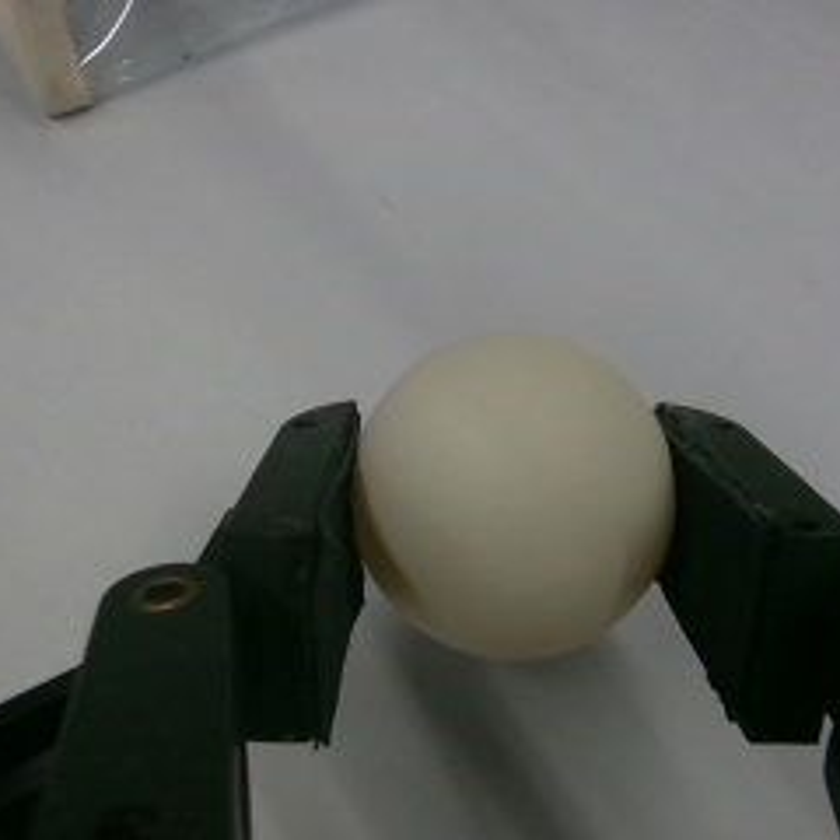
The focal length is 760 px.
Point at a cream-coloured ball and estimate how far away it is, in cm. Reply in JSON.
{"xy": [512, 502], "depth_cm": 6.8}
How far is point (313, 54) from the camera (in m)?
0.187
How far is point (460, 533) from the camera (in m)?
0.070
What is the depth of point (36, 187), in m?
0.165
